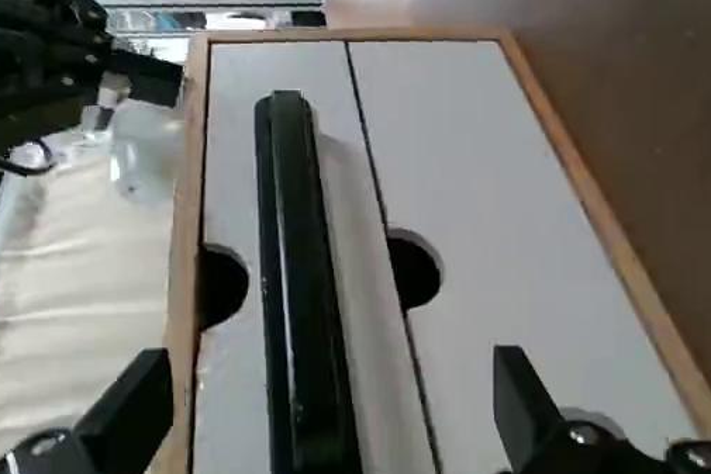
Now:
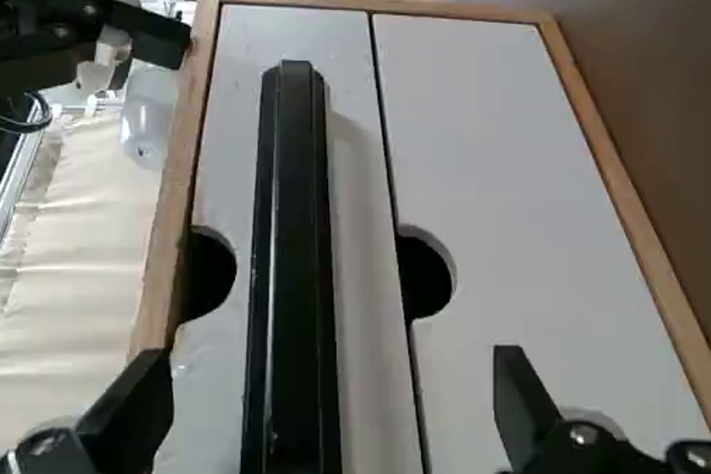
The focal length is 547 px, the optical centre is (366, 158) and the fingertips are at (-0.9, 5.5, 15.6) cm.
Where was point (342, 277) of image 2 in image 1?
[344, 280]
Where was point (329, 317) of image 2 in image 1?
[336, 314]
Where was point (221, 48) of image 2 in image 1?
[214, 84]
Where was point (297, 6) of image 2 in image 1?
[280, 41]
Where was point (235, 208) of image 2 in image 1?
[242, 226]
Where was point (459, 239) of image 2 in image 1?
[445, 238]
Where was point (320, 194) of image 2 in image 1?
[318, 208]
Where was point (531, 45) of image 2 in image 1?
[494, 60]
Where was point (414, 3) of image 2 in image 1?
[385, 28]
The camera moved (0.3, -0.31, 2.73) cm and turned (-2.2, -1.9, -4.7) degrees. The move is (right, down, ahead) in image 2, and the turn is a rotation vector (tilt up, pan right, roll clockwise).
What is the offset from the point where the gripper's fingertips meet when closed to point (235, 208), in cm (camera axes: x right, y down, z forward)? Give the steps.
Match in image 1: (242, 226)
Lens distortion: small
Corrected for the turn = (242, 226) rotated by (2.2, 1.9, 4.7) degrees = (257, 195)
Shift in x = 257 - 235 = 22 px
Pixels from centre = 257 - 366 = -109 px
Depth = (focal length * move right - pixels from centre * move ahead) / shift = (547 * 0.3 - (-109) * 2.73) / 22 = (164.1 - (-297.57)) / 22 = 461.67 / 22 = 21.0 cm
Right of the camera = (x - centre x) * depth / focal length = (235 - 366) * 21.0 / 547 = -5.0 cm
Down from the camera = (y - centre y) * depth / focal length = (208 - 158) * 21.0 / 547 = 1.9 cm
Offset = (right, down, depth) - fingertips = (-5.0, 1.9, 21.0) - (-0.9, 5.5, 15.6) = (-4.1, -3.6, 5.4) cm
Between the fingers? no
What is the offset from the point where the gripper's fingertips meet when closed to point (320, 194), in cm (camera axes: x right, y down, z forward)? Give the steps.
Match in image 1: (318, 208)
Lens distortion: small, but the shift is too small to rely on once the turn is undone
Depth by eye ≈ 19.7 cm
Right of the camera = (x - centre x) * depth / focal length = (320 - 366) * 19.7 / 547 = -1.7 cm
Down from the camera = (y - centre y) * depth / focal length = (194 - 158) * 19.7 / 547 = 1.3 cm
Offset = (right, down, depth) - fingertips = (-1.7, 1.3, 19.7) - (-0.9, 5.5, 15.6) = (-0.8, -4.2, 4.1) cm
Between the fingers? no
